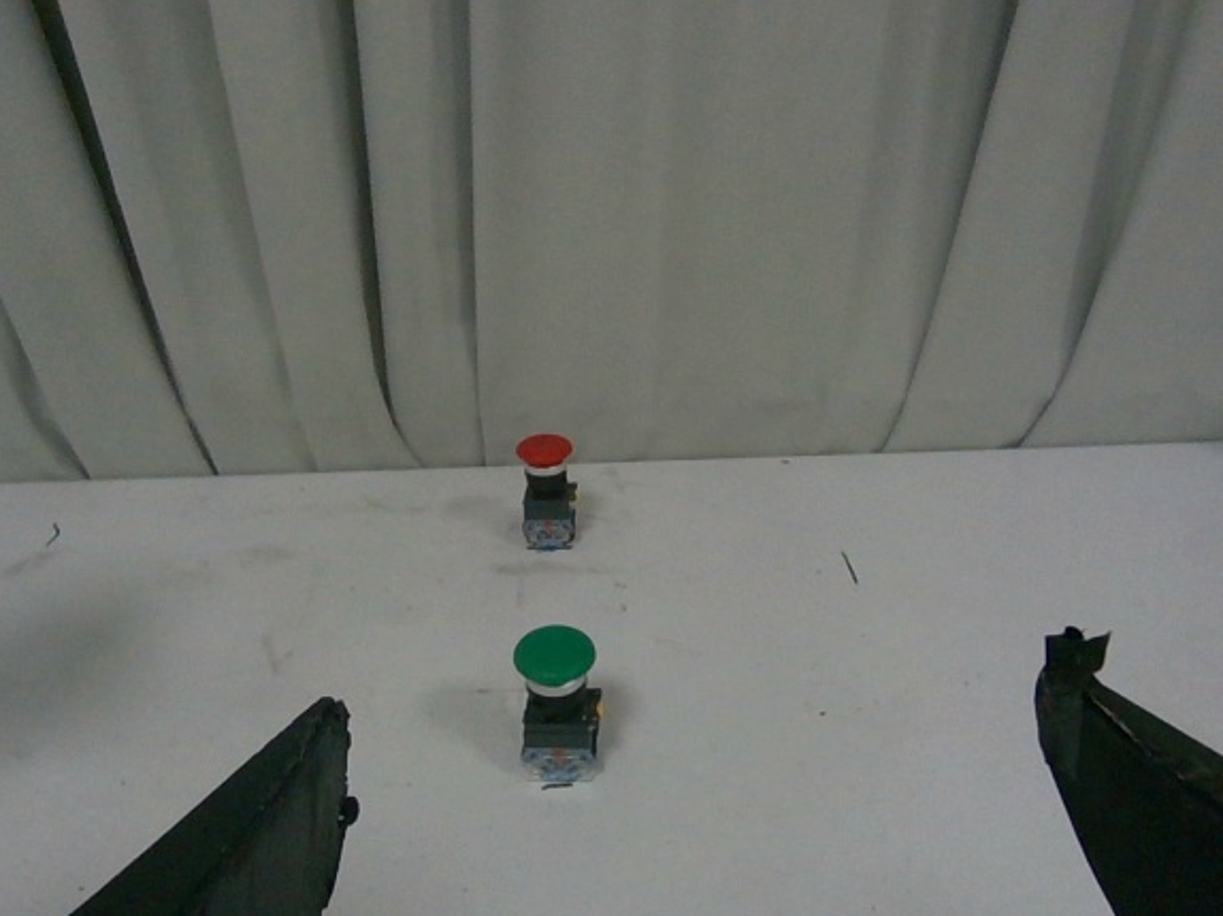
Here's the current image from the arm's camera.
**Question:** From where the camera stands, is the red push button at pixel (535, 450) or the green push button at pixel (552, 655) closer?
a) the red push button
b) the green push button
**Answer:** b

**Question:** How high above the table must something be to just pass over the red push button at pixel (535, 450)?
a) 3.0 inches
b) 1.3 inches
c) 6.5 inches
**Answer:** a

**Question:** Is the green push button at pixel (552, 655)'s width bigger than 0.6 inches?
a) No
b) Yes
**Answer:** b

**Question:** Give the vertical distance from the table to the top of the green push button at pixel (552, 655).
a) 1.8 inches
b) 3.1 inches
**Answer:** b

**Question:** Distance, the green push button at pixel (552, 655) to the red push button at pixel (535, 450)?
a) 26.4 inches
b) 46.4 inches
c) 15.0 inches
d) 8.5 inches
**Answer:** d

